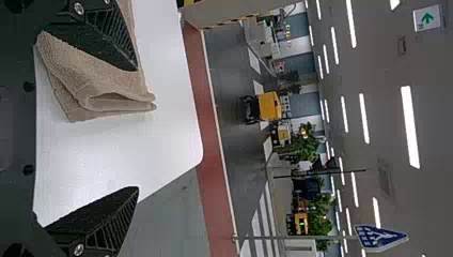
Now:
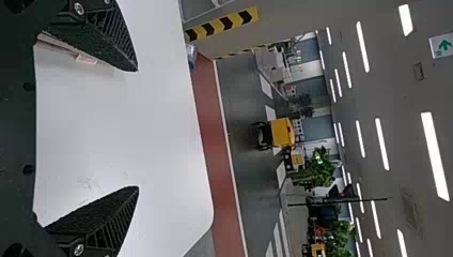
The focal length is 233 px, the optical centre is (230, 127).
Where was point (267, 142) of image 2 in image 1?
[254, 116]
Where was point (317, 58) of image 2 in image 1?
[307, 34]
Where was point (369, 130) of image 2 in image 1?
[353, 105]
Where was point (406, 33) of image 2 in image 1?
[393, 7]
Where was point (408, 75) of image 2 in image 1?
[392, 50]
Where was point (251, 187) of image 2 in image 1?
[238, 160]
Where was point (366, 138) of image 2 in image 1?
[350, 114]
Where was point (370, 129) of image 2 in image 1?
[354, 104]
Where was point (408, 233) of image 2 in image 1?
[383, 201]
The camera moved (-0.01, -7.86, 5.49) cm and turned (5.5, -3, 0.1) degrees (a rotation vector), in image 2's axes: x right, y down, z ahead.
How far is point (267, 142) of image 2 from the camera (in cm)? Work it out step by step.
Same point in image 1: (254, 116)
Lens distortion: small
With the camera's turn undone = (254, 116) rotated by (-5.5, 3, -0.1) degrees = (266, 138)
Parallax in y = 138 - 142 = -4 px, too small to triangulate
Depth ≈ 494.0 cm
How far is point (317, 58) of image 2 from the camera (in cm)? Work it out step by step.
Same point in image 1: (307, 34)
Lens distortion: small
With the camera's turn undone = (307, 34) rotated by (-5.5, 3, -0.1) degrees = (318, 57)
Parallax in x = 318 - 317 = 1 px, too small to triangulate
Depth ≈ 1355.4 cm
